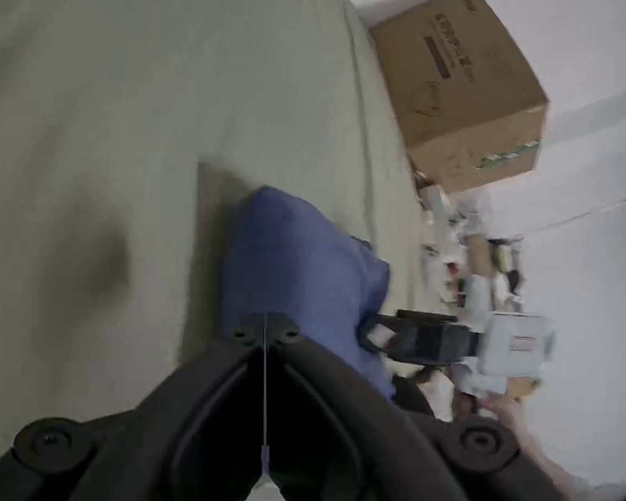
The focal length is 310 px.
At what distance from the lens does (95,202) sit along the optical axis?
0.11m

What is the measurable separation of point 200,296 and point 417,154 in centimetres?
93.7

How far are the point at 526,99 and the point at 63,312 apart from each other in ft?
3.48

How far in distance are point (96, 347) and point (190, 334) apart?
53mm

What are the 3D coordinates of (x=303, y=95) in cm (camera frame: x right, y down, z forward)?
(-0.7, -17.5, 32.3)

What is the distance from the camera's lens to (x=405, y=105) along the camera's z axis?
92.1 cm

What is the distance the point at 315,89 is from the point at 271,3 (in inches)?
5.16

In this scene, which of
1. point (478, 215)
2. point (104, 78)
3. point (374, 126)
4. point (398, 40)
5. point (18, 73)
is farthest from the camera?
point (478, 215)

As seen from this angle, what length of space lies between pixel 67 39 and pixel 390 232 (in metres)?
0.51

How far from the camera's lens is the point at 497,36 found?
76.2 cm

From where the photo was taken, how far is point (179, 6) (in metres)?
0.17

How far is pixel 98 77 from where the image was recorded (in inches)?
4.51

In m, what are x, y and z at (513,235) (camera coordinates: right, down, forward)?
(1.957, -0.057, 2.669)

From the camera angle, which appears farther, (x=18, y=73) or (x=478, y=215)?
(x=478, y=215)

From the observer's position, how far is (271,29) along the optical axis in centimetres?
29.0

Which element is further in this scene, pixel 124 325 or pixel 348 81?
pixel 348 81

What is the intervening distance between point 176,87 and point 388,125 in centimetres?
66.6

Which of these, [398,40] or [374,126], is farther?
[398,40]

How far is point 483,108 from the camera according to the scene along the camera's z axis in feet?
2.58

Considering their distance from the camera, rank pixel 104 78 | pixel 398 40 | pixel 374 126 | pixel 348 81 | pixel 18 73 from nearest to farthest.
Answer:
pixel 18 73 → pixel 104 78 → pixel 348 81 → pixel 374 126 → pixel 398 40

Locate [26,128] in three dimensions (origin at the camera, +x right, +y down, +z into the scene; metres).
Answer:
(-0.118, -0.045, 0.084)

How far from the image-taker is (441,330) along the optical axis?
0.28 m

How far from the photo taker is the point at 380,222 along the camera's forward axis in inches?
19.24
